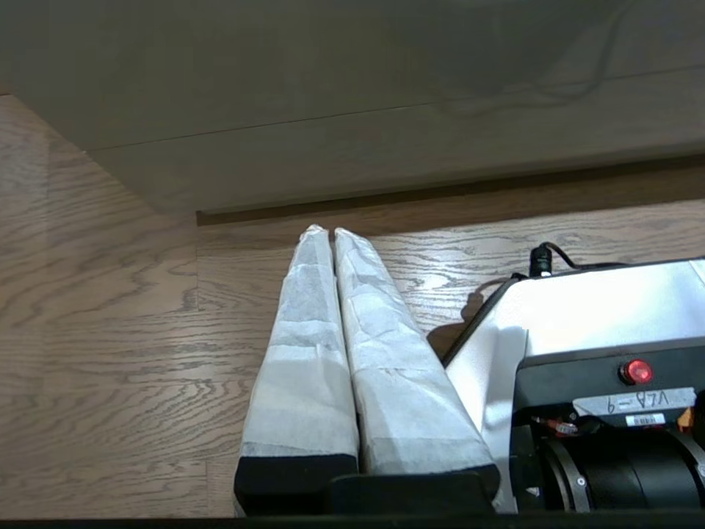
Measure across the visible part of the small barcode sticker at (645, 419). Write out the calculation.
Actual size ≈ 4.3 cm
Edge pixels: (626, 421), (664, 418)
Apparent size = √((664 - 626)² + (421 - 418)²) = 38 px
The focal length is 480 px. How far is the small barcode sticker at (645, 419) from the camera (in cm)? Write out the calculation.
Depth = focal length × actual size / apparent size = 480 × 4.3 / 38 = 54.3 cm
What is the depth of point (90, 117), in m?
0.497
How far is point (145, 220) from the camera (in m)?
0.942
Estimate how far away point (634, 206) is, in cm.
85.3
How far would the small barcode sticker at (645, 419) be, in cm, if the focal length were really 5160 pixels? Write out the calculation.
Depth = focal length × actual size / apparent size = 5160 × 4.3 / 38 = 583.9 cm
